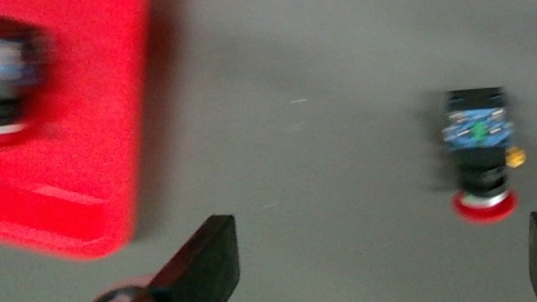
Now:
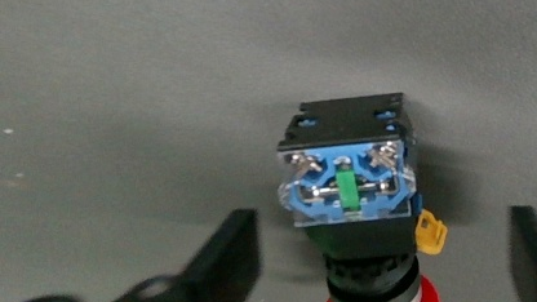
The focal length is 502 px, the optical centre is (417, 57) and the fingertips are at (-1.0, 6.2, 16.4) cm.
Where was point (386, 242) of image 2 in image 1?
[492, 159]
